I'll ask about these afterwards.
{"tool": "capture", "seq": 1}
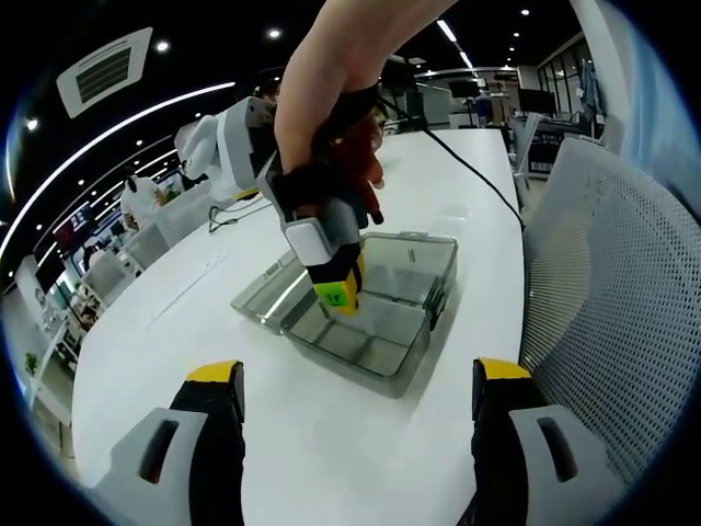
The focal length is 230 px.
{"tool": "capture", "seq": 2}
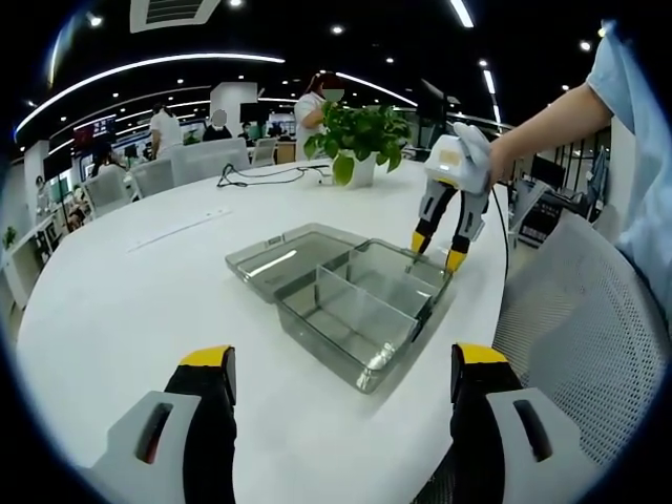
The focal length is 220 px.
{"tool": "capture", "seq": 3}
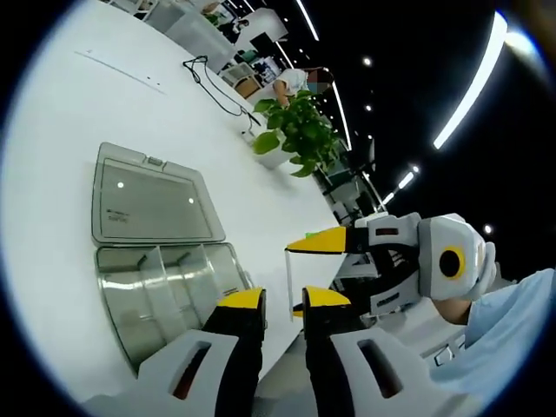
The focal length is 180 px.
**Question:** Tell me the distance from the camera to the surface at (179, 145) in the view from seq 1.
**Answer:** 373.0 cm

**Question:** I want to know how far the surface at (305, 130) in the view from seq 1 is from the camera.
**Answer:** 11.1 cm

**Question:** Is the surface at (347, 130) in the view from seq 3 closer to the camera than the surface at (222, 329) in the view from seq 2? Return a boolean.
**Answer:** false

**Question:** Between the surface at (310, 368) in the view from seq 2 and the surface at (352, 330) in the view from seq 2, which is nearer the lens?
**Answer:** the surface at (310, 368) in the view from seq 2

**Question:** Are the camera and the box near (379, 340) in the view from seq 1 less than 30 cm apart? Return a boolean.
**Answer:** true

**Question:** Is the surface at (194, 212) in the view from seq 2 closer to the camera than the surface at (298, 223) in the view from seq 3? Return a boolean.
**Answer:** true

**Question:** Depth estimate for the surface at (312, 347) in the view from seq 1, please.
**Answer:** 16.6 cm

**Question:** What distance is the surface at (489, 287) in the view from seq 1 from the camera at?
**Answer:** 21.9 cm

